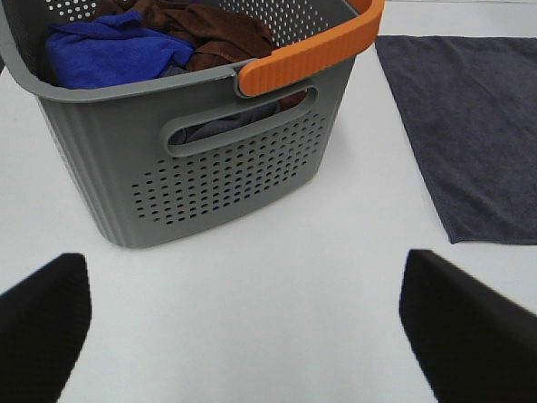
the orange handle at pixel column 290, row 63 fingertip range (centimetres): 19.1
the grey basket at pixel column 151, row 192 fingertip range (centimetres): 22.6
